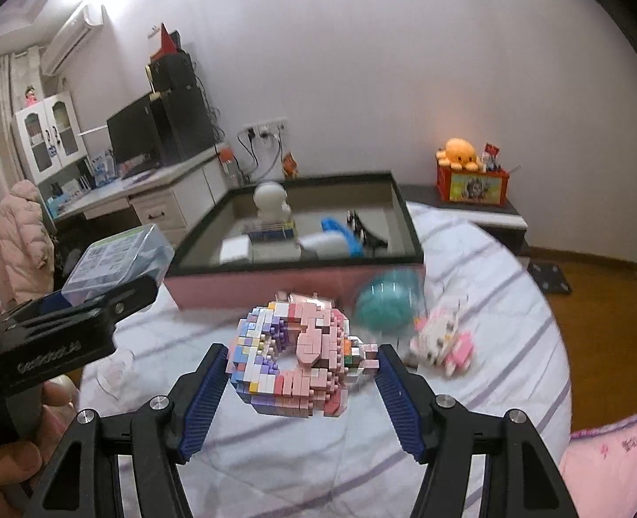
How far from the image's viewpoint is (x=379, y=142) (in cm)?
123.0

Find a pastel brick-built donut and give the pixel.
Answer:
(292, 358)

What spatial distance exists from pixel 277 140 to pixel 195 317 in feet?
4.066

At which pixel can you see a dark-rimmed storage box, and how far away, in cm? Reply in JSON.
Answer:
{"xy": [305, 268], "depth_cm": 24.1}

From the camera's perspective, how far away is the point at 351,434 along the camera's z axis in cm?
15.9

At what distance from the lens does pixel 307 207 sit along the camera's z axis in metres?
0.448

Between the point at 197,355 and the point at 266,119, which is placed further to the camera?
the point at 266,119

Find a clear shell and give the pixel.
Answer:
[384,307]

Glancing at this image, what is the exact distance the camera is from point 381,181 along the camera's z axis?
1.355ft

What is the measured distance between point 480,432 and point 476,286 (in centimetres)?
23.0

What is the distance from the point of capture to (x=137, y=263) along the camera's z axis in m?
0.138

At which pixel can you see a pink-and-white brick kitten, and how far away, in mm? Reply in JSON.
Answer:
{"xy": [441, 342], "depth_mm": 187}

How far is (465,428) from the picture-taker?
0.191 ft

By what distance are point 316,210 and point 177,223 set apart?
0.919m

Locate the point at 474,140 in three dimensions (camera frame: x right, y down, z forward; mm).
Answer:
(771, -595, 1087)

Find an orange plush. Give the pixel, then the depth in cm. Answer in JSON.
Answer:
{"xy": [458, 153], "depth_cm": 97.4}

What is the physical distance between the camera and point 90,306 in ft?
0.299

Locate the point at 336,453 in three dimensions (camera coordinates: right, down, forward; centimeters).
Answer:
(1.4, 13.0, 14.9)

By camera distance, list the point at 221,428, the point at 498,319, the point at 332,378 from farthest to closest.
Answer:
the point at 498,319, the point at 221,428, the point at 332,378

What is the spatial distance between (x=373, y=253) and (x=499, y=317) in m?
0.166

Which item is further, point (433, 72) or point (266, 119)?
point (266, 119)

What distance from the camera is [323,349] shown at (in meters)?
0.103
